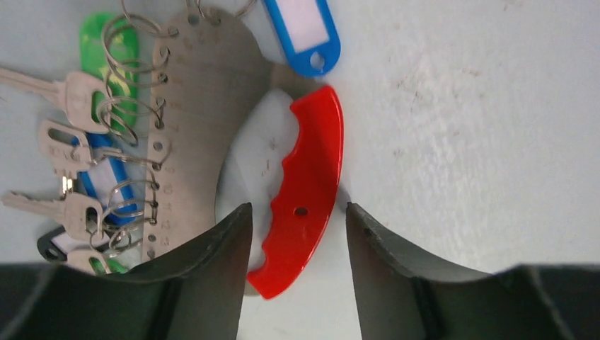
Would the gripper fingertips be able to reach the silver key seen at (x=69, y=93) by moving at most 5 cm in a straight line?
[A] Yes
[B] No
=> B
Please indicate whether the green tag seen at (x=124, y=47) is to the left or right of the robot's gripper in the image.
[A] right
[B] left
=> B
